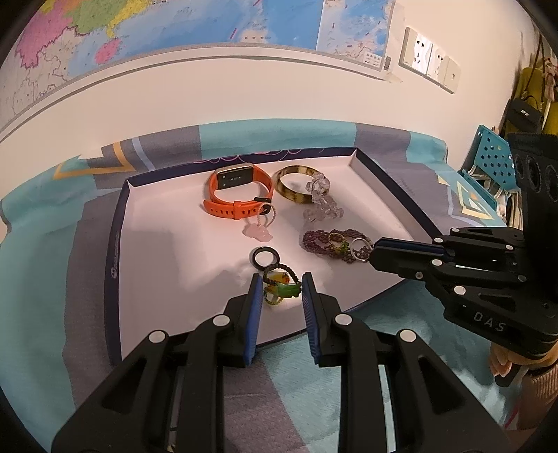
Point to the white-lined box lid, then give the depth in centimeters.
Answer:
[146,244], 16.5 centimeters

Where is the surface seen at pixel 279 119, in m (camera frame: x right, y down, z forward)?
(-0.002, -0.154, 0.286)

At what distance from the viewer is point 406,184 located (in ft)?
0.957

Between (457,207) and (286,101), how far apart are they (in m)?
0.332

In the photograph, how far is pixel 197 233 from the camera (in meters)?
0.182

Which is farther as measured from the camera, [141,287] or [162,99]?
[162,99]

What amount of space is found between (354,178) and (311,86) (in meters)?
0.152

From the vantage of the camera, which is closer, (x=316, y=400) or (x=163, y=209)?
(x=316, y=400)

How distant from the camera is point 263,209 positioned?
20.2cm

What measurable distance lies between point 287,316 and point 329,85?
31.6 cm

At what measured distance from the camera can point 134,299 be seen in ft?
0.425

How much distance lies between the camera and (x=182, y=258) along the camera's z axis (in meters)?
0.163

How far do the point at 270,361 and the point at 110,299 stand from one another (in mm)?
115

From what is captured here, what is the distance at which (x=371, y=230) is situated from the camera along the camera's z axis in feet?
0.697

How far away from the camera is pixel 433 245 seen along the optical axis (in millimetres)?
118

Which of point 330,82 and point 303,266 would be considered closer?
point 303,266

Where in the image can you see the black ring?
[264, 257]

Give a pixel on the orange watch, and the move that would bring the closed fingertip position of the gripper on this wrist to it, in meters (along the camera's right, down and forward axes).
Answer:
(241, 194), offset (-0.041, -0.066, 0.090)

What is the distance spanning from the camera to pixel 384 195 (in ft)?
0.815

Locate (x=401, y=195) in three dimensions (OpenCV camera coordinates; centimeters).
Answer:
(14.4, -3.6, 22.6)
